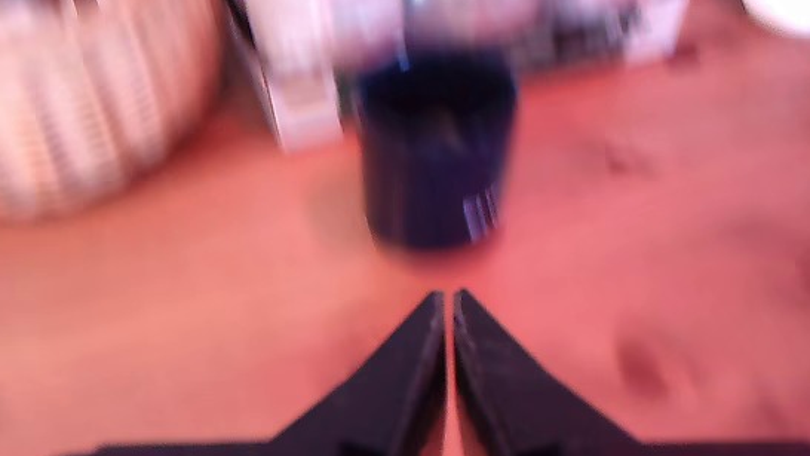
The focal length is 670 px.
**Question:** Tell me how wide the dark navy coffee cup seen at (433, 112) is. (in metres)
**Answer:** 0.07

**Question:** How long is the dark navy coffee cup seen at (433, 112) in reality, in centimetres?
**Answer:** 10

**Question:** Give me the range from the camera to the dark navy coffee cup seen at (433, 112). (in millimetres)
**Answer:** 365

